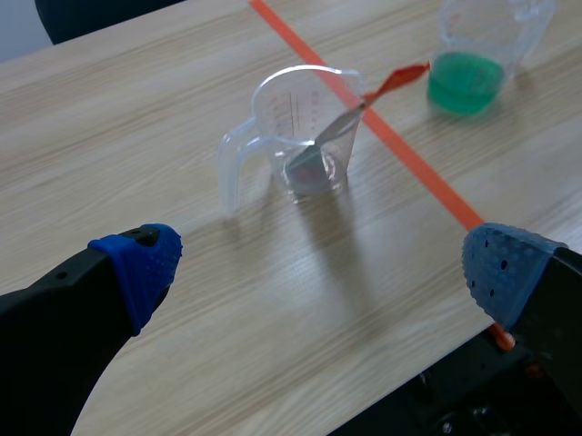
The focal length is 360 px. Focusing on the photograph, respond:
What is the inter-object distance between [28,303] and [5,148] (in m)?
0.45

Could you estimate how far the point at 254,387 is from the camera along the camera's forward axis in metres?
0.26

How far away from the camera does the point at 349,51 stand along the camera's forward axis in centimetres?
45.5

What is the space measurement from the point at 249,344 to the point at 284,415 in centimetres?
5.7

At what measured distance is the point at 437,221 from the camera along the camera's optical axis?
32.4 cm

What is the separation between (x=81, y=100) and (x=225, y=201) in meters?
0.25

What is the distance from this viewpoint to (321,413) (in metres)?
0.25

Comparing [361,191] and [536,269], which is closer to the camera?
[536,269]

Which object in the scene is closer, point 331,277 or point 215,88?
point 331,277

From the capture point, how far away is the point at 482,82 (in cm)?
35.5

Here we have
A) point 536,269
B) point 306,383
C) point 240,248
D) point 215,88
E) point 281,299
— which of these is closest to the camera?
point 536,269

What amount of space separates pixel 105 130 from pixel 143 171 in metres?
0.09

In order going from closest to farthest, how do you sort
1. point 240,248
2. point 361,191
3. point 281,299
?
1. point 281,299
2. point 240,248
3. point 361,191

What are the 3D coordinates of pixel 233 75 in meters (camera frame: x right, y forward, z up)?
(-0.075, 0.444, 0.187)

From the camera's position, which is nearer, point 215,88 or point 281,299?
point 281,299

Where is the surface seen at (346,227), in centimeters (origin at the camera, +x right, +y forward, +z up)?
(4.9, 32.7, -0.2)

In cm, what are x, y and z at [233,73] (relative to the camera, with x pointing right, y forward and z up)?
(-7.5, 44.6, 19.2)

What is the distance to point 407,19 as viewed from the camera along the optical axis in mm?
483

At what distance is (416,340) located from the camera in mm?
273

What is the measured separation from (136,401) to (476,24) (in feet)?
1.57

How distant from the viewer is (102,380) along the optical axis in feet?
0.89

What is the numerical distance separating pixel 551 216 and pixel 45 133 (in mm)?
538

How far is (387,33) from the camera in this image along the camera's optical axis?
0.47 metres
